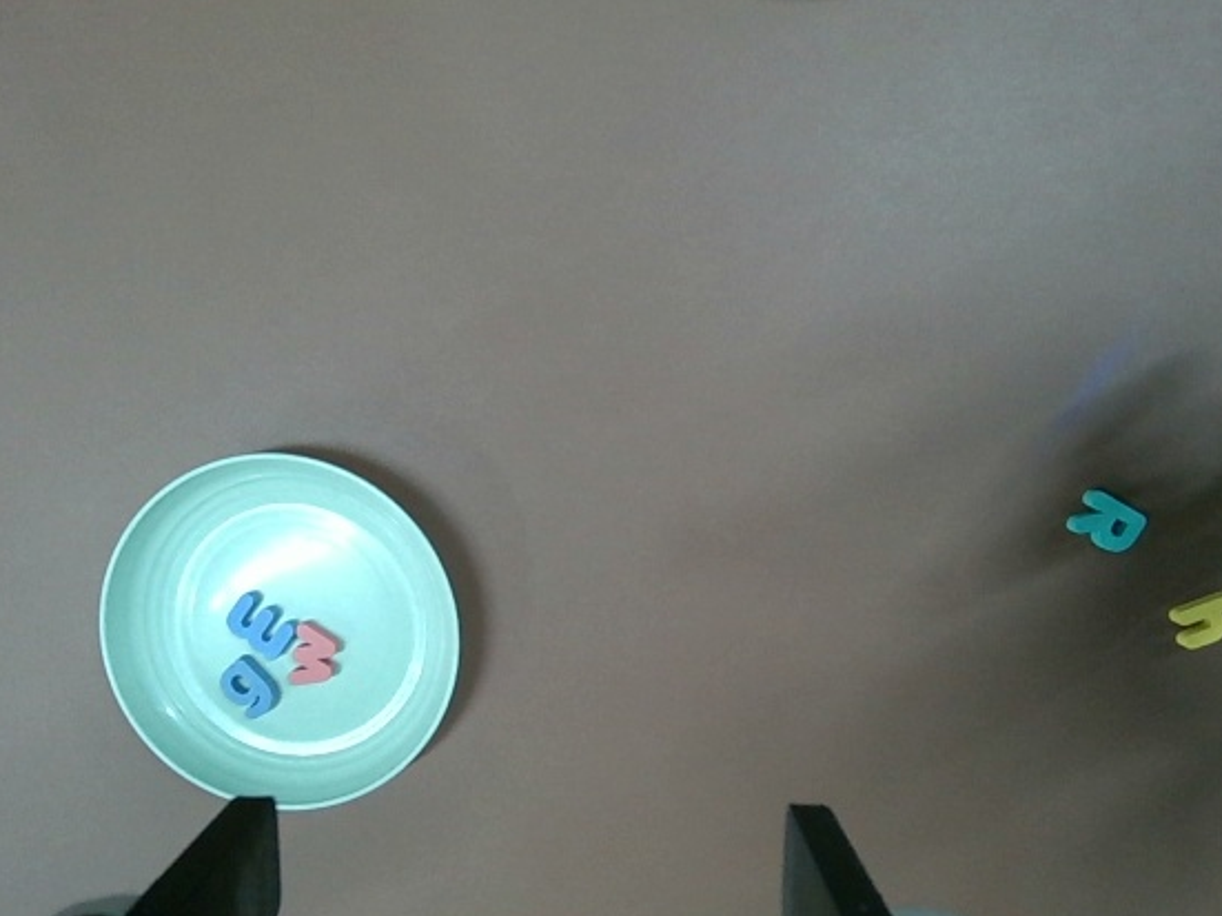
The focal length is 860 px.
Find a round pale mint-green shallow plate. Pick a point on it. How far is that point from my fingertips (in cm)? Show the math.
Where the fingertips would meet: pixel (534, 846), depth ≈ 16.4 cm
Round pale mint-green shallow plate: pixel (293, 528), depth ≈ 47.6 cm
Forward = object depth − fingertip depth = 47.6 − 16.4 = 31.2 cm
Right of the fingertips ≈ -15.3 cm
Down from the fingertips ≈ -5.8 cm
Total distance = √(forward² + right² + down²) = √(31.2² + (-15.3)² + (-5.8)²) = 35.2 cm
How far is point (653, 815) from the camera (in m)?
0.50
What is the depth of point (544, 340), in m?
0.47
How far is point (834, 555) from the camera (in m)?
0.48
